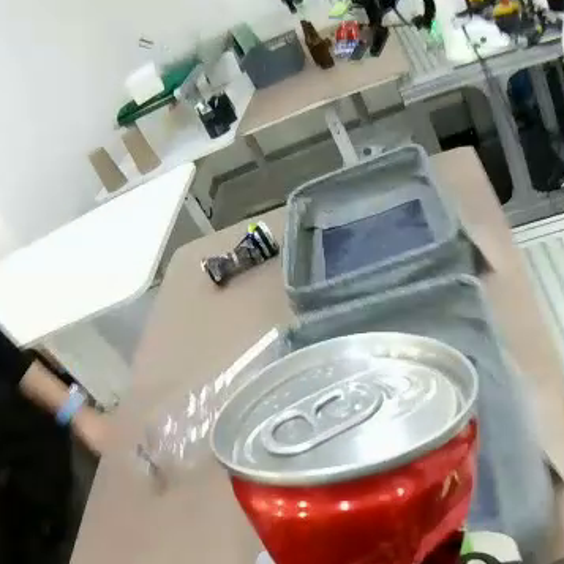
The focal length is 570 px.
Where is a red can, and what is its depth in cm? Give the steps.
Pixel: (345, 447)
Opposite edges: (248, 515), (475, 404)
Span in the image = √((475 − 248)² + (515 − 404)²) = 253 px
Physical span ≈ 4.3 cm
Depth = focal length × physical span ÷ span in the image = 570 × 4.3 ÷ 253 = 9.7 cm
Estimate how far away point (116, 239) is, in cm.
130.5
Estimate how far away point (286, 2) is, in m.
1.576
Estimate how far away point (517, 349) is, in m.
0.566
